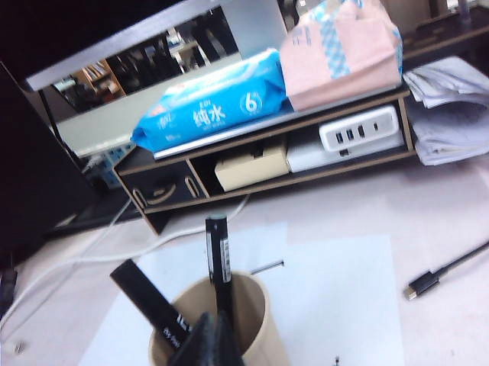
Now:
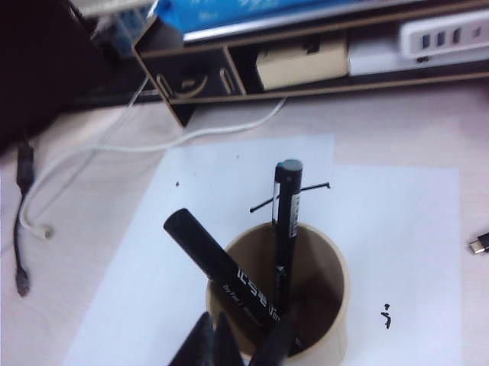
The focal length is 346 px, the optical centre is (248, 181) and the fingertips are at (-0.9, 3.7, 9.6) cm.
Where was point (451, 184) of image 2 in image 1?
[384, 246]
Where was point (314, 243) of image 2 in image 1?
[250, 290]
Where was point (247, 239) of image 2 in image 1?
[190, 295]
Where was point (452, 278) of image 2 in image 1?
[392, 324]
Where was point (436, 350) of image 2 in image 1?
out of view
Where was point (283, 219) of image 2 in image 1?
[217, 267]
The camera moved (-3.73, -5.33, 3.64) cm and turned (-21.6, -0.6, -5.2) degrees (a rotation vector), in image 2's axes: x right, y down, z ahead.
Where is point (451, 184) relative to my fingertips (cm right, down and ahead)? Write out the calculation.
Same point in image 1: (384, 246)
Lens distortion: small
Without the rotation = (384, 246) rotated by (21.6, 0.6, 5.2) degrees = (387, 127)
Shift in x = 387 − 451 = -64 px
Pixels from centre = 387 − 248 = 139 px
Depth = (focal length × move right − pixels from centre × move ahead) ÷ shift = (346 × (-3.73) − 139 × 3.64) ÷ (-64) = (-1290.58 − 505.96) ÷ (-64) = -1796.54 ÷ (-64) = 28.1 cm
Right of the camera ≈ 16.3 cm
Down from the camera ≈ 0.2 cm
From the fingertips = (right, down, depth) − fingertips = (16.3, 0.2, 28.1) − (-0.9, 3.7, 9.6) = (17.2, -3.5, 18.5) cm
Between the fingers? no
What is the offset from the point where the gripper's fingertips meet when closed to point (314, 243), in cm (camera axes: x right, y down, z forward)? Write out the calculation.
Same point in image 1: (250, 290)
Lens distortion: small
Without the rotation = (250, 290) rotated by (21.6, 0.6, 5.2) degrees = (250, 156)
Shift in y = 156 − 243 = -87 px
Pixels from centre = 156 − 181 = -25 px
Depth = (focal length × move down − pixels from centre × move ahead) ÷ shift = (346 × (-5.33) − (-25) × 3.64) ÷ (-87) = (-1844.18 − (-91)) ÷ (-87) = -1753.18 ÷ (-87) = 20.2 cm
Right of the camera = (x − centre x) × depth ÷ focal length = (314 − 248) × 20.2 ÷ 346 = 3.9 cm
Down from the camera = (y − centre y) × depth ÷ focal length = (243 − 181) × 20.2 ÷ 346 = 3.6 cm
From the fingertips = (right, down, depth) − fingertips = (3.9, 3.6, 20.2) − (-0.9, 3.7, 9.6) = (4.8, -0.1, 10.6) cm
Between the fingers? no
